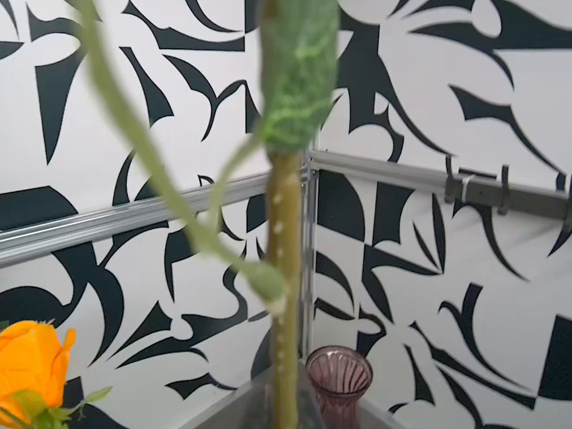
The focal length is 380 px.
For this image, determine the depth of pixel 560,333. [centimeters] 56.4 centimeters or so.
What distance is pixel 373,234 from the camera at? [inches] 29.9 inches from the camera.
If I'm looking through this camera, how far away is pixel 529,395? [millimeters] Its depth is about 615 millimeters.
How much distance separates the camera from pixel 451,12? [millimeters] 577 millimeters from the camera.
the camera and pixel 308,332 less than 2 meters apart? yes
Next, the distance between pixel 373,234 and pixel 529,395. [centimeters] That's roughly 34.1 centimeters.
